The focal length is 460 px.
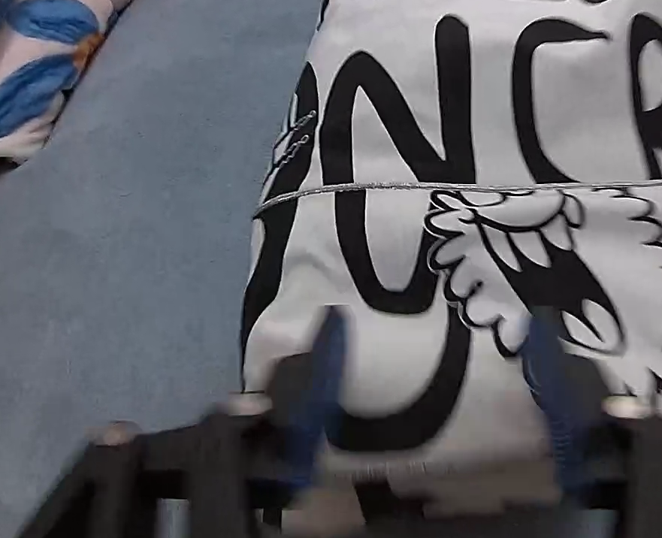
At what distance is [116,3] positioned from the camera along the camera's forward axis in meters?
0.391

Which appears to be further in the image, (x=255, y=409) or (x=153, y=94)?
(x=153, y=94)

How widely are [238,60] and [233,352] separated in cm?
20.3

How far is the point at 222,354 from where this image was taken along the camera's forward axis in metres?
0.173

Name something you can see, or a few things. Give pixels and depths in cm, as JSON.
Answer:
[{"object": "blue bed cover", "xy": [95, 219], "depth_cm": 23.5}]

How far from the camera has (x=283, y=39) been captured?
0.943ft

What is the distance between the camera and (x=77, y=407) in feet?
0.557

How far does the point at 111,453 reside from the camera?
0.252ft

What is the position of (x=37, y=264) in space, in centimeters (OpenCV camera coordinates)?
(-16.9, 0.4, 22.7)

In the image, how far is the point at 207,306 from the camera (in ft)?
0.610

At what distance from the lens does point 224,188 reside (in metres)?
0.220

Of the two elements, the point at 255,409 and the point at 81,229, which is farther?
the point at 81,229

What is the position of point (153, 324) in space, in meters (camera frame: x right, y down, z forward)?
(-0.076, 0.025, 0.186)

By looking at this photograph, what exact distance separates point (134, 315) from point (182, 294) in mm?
26

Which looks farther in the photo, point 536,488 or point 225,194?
point 225,194

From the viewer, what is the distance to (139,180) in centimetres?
24.3

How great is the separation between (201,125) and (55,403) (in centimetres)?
17.0

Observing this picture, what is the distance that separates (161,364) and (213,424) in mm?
105
